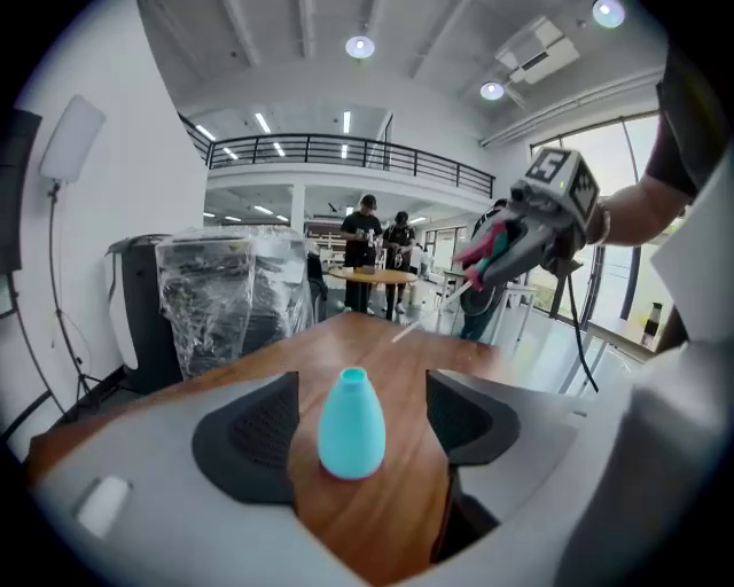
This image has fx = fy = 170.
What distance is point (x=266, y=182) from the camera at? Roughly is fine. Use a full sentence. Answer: The scene depth at point (x=266, y=182) is 3.0 meters.
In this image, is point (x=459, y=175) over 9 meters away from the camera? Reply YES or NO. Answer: NO
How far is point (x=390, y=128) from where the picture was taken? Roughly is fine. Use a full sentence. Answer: In camera coordinates, point (x=390, y=128) has a depth of 3.2 meters.
